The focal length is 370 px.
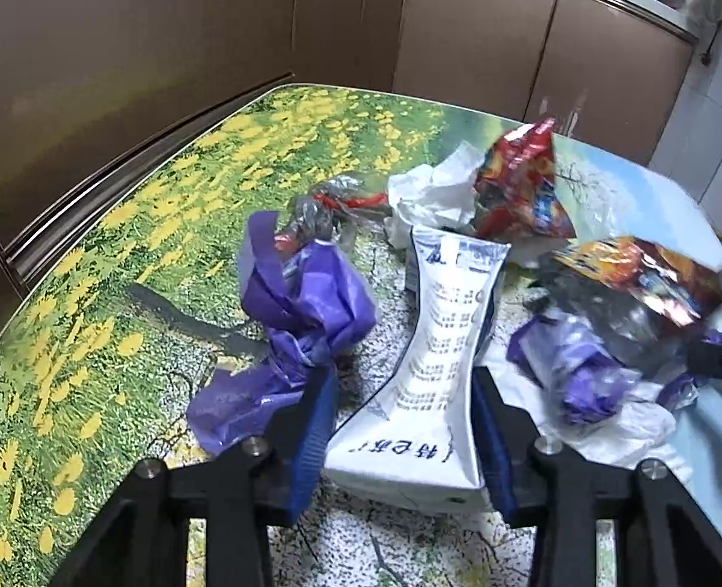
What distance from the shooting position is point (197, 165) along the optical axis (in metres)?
0.287

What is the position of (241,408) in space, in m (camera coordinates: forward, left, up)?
(0.127, 0.045, -0.042)

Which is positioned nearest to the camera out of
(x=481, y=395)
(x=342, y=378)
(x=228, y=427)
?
(x=481, y=395)

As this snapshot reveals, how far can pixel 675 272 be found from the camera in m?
0.139

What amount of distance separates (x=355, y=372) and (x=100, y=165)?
383 millimetres

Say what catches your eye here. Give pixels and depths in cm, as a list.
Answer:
- flower-printed worktop (106, 247): 21.4 cm
- white printed pouch (443, 355): 12.0 cm
- crumpled purple bag (300, 307): 12.8 cm

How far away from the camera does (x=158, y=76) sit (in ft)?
1.125

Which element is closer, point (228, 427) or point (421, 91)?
point (228, 427)

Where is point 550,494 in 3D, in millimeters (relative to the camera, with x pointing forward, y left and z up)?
(59, -37, -41)

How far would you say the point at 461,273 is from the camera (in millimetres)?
158

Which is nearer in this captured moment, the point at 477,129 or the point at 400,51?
the point at 477,129

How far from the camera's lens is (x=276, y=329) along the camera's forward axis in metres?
0.130

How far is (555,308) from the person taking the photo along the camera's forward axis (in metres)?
0.152

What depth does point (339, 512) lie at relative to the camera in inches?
4.80

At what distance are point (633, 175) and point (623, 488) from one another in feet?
1.417

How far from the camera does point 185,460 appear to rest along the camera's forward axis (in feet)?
0.428

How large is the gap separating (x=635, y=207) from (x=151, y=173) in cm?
46.3

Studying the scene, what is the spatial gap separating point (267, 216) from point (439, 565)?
0.141 metres
